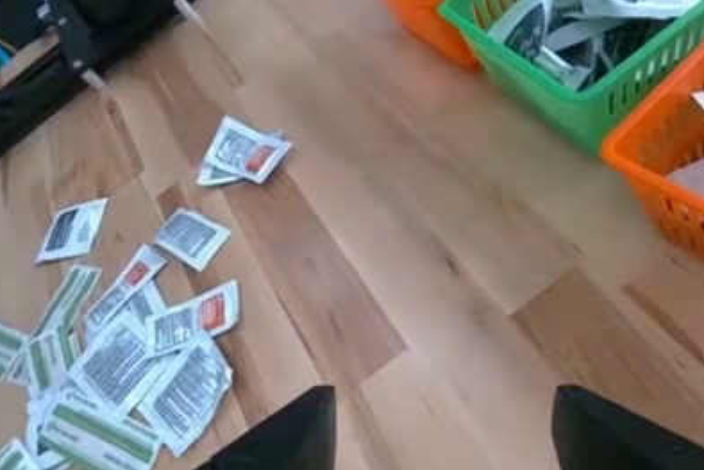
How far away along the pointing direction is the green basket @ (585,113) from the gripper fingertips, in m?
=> About 0.151 m, forward only.
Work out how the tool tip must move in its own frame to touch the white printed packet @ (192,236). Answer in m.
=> Move the gripper 0.141 m to the left, 0.031 m down and 0.262 m forward.
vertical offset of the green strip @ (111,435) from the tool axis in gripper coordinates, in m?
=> The TCP, moving up or down in the gripper frame to center on the green strip @ (111,435), needs to go 0.122 m down.
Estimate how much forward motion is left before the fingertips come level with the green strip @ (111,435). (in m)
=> Around 0.176 m forward.
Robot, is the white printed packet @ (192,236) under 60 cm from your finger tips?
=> Yes.
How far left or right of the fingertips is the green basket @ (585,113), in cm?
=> Close to 6.5 cm to the right.
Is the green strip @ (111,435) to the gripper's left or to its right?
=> Left, I think.
